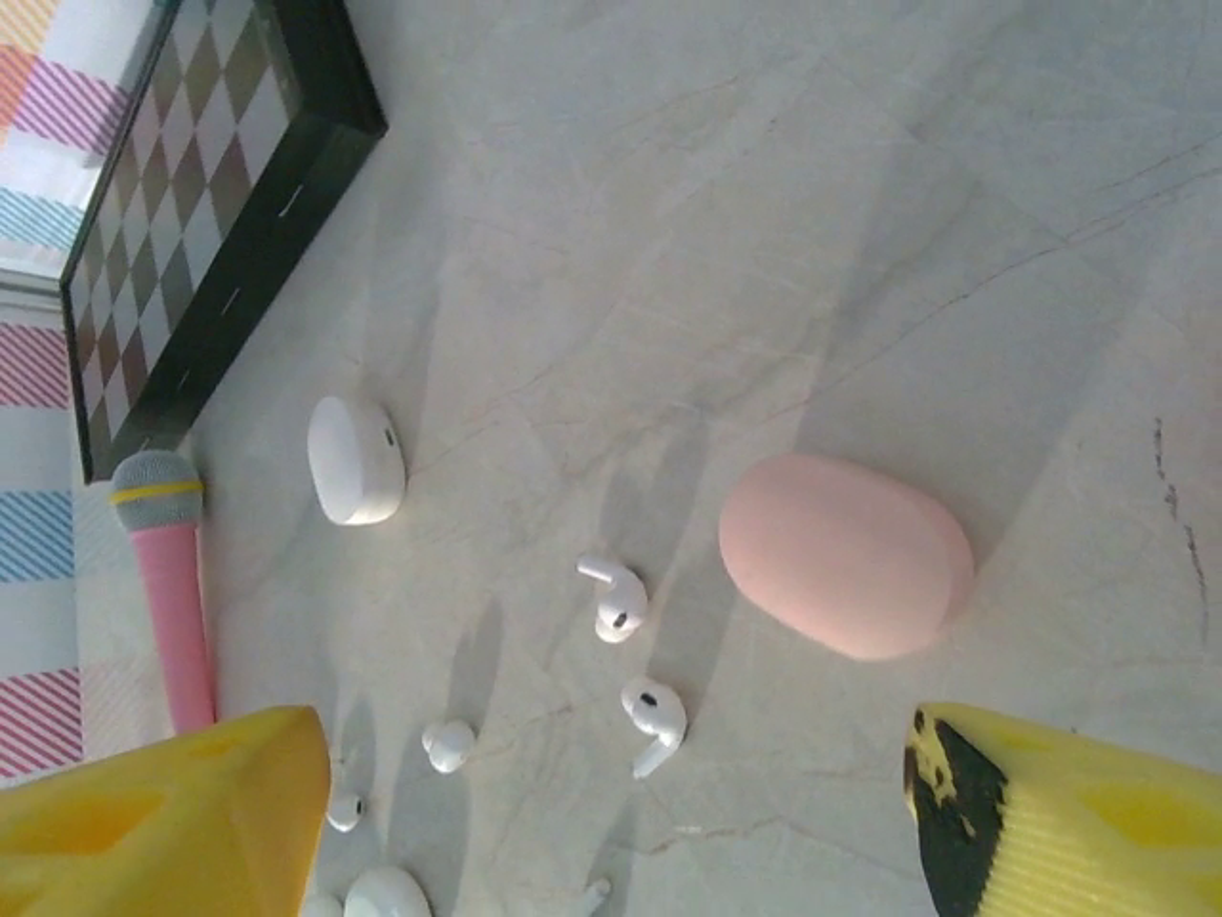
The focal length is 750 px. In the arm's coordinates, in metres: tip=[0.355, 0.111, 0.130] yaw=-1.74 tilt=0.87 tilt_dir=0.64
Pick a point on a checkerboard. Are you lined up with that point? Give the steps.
Checkerboard: at (222, 100)
Going straight down, the gripper lands at: (895, 646)
Offset right in the picture ≈ -0.317 m
Offset up in the picture ≈ 0.246 m
Picture right, in the arm's axes = (cos(yaw), sin(yaw)) = (cos(-1.74), sin(-1.74)) = (-0.168, -0.986)
Picture up, in the arm's axes = (-sin(yaw), cos(yaw)) = (0.986, -0.168)
Move = offset right × picture right + offset up × picture up = -0.317 × (-0.168, -0.986) + 0.246 × (0.986, -0.168) = (0.296, 0.271) m
New position = tip + move = (0.355, 0.111) + (0.296, 0.271) = (0.651, 0.382) m
Distance to move = √(0.296² + 0.271²) = 0.401 m
Lined up (within 0.02 m)? 0.401 ≥ 0.02, so no
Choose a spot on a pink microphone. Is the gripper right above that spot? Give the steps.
Pink microphone: at (159, 491)
Going straight down, the gripper lands at: (895, 646)
Offset right in the picture ≈ -0.431 m
Offset up in the picture ≈ 0.053 m
Picture right, in the arm's axes = (cos(yaw), sin(yaw)) = (cos(-1.74), sin(-1.74)) = (-0.168, -0.986)
Picture up, in the arm's axes = (-sin(yaw), cos(yaw)) = (0.986, -0.168)
Move = offset right × picture right + offset up × picture up = -0.431 × (-0.168, -0.986) + 0.053 × (0.986, -0.168) = (0.125, 0.416) m
New position = tip + move = (0.355, 0.111) + (0.125, 0.416) = (0.480, 0.527) m
Distance to move = √(0.125² + 0.416²) = 0.434 m
Lined up (within 0.02 m)? 0.434 ≥ 0.02, so no
